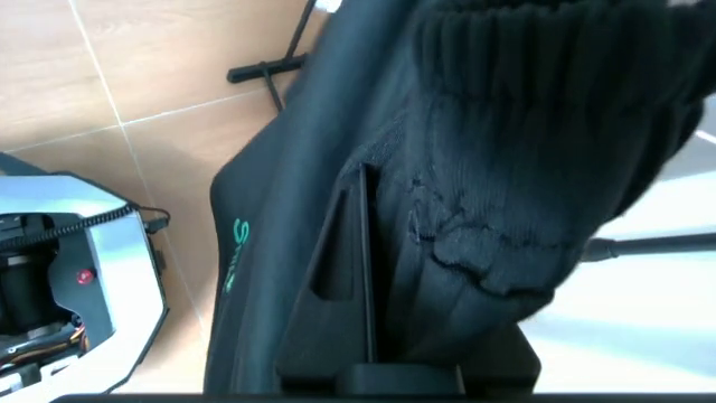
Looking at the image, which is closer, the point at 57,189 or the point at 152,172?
the point at 57,189

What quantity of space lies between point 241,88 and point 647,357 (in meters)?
1.321

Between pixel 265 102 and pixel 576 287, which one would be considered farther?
pixel 265 102

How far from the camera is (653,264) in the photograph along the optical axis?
2.246 feet

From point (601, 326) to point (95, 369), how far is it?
1.119 m

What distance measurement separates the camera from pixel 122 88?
1058mm

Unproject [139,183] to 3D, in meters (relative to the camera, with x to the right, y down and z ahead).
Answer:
(-0.627, -0.061, 1.046)

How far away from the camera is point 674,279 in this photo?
2.163 ft

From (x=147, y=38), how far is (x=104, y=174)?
1.470 feet

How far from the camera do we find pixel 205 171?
1.127m

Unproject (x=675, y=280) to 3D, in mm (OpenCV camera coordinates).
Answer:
(599, 142, 658)

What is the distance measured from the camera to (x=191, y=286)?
105.5 centimetres

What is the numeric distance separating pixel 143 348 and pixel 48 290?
22.4cm

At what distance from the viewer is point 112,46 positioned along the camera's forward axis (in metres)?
1.060

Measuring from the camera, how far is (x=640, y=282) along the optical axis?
2.348 feet

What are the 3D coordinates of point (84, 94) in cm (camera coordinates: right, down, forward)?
(-76.4, -31.0, 100.8)

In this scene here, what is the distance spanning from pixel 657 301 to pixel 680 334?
2.69 inches

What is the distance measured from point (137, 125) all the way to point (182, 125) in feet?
0.411

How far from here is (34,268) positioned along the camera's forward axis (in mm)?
730

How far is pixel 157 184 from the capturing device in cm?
106.6

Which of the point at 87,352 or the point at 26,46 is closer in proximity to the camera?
the point at 87,352
